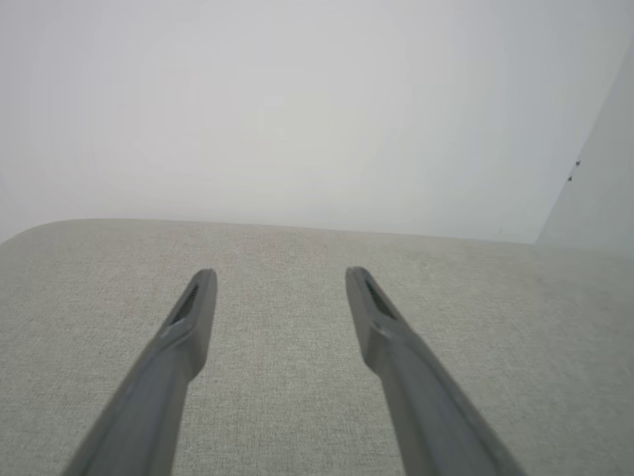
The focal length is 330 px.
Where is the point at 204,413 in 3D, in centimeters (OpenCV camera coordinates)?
(-7.9, 12.3, 22.5)

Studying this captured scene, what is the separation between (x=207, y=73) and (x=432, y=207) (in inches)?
20.66

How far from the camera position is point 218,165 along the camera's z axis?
0.601 m

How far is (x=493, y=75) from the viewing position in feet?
2.041

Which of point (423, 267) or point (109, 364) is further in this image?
point (423, 267)

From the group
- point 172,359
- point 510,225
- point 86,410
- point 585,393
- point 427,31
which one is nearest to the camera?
point 172,359

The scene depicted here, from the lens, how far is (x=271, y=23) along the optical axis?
1.650 feet

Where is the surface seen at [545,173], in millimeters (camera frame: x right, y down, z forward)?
(496, -141, 751)

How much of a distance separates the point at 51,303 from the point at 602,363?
530mm

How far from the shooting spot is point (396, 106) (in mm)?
614

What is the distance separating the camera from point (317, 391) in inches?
9.98

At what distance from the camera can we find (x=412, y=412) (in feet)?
0.218

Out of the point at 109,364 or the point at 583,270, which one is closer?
the point at 109,364

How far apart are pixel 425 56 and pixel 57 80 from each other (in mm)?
628

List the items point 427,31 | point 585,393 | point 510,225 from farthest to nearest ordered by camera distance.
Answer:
point 510,225
point 427,31
point 585,393

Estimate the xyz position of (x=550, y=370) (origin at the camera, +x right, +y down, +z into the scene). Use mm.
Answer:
(205, 116, 307)

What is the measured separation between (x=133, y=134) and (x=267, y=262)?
0.372 metres

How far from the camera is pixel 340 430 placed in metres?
0.232

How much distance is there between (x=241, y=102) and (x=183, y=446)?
0.513 m

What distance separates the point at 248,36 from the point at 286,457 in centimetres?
55.8

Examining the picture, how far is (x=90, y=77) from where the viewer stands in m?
0.489

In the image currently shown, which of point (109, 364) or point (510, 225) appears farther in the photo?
point (510, 225)

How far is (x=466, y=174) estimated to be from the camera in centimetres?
71.3
